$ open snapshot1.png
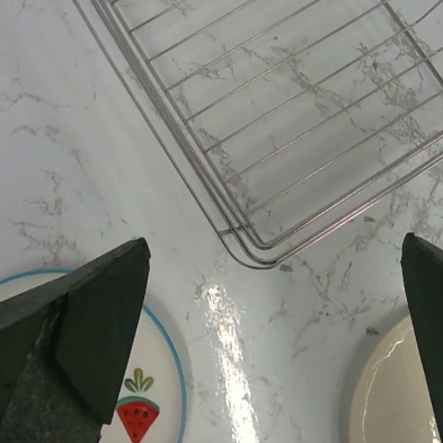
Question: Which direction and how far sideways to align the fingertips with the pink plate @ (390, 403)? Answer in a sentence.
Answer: With respect to the gripper tips, the lateral displacement of the pink plate @ (390, 403) is 9.0 cm right.

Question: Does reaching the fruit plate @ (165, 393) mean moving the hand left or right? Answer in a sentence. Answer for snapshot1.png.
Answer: To line up with the fruit plate @ (165, 393), the gripper must shift left.

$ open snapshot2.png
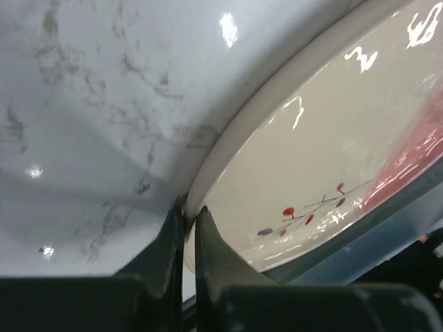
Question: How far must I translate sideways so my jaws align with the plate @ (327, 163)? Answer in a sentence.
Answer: The sideways correction needed to align the end effector with the plate @ (327, 163) is 7.1 cm right.

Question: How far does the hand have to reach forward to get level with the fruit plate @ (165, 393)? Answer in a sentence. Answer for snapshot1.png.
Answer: The axial distance from the jaws to the fruit plate @ (165, 393) is 1.6 cm.

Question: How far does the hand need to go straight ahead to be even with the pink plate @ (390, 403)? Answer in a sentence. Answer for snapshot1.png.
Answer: Looking down the gripper's axis, the fingertips are behind the pink plate @ (390, 403) by 1.0 cm.

